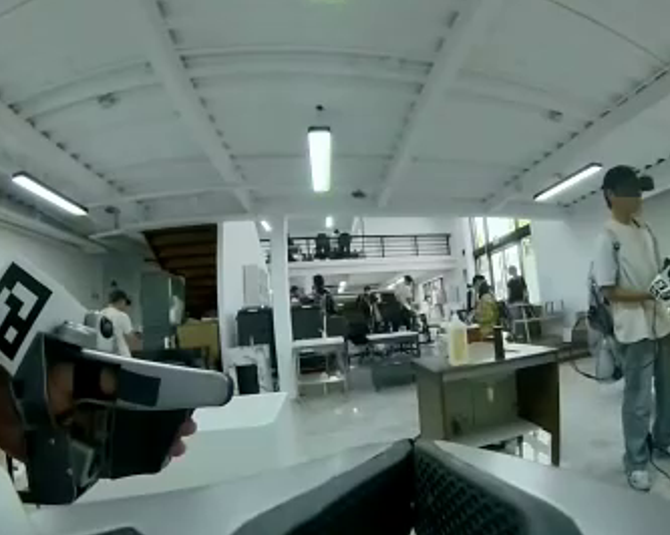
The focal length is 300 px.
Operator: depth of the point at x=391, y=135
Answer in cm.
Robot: 306.3 centimeters or so.
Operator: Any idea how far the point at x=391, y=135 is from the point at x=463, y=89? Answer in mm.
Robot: Looks like 935 millimeters.
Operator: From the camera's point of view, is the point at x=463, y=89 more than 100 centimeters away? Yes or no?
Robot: Yes.
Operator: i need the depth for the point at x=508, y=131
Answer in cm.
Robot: Close to 278.0 centimeters.
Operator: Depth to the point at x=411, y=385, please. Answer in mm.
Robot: It's 4072 millimeters away.
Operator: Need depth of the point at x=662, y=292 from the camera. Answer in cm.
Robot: Around 84.1 centimeters.
